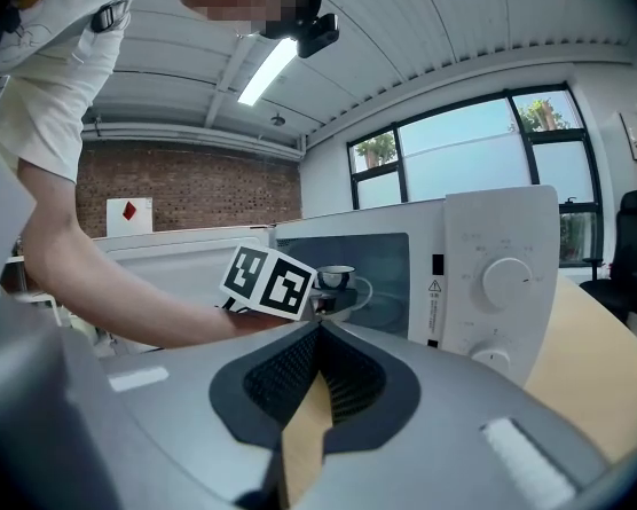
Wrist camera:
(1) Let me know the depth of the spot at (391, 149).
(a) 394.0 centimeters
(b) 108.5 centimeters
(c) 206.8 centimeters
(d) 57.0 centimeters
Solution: (c)
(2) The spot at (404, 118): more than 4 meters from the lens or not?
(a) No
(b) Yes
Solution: (a)
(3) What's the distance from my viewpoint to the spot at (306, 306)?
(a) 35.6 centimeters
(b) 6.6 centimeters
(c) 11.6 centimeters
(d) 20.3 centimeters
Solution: (d)
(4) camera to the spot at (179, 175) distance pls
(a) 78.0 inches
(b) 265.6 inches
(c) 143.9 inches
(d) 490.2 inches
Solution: (a)
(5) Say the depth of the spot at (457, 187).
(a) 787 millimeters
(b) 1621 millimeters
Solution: (b)
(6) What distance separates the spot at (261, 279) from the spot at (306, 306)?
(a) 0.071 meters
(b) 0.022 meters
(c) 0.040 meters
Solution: (a)
